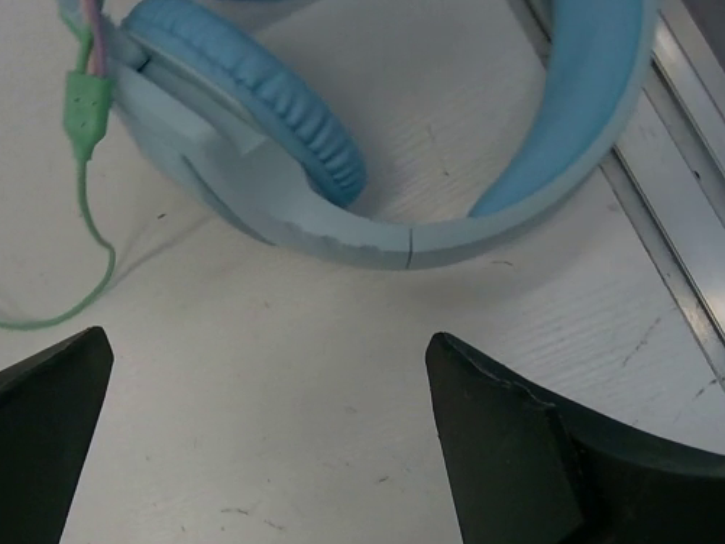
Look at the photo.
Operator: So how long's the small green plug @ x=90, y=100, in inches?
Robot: Around 1.2 in long.
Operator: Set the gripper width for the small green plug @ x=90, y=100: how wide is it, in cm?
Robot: 1.5 cm, roughly.
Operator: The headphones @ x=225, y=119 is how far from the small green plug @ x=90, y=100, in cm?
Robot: About 4.6 cm.
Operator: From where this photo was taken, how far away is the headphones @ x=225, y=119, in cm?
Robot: 19.1 cm from the camera.
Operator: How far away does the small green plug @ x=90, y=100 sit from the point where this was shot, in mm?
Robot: 190 mm, roughly.
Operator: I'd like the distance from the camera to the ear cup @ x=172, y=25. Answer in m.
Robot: Around 0.193 m.
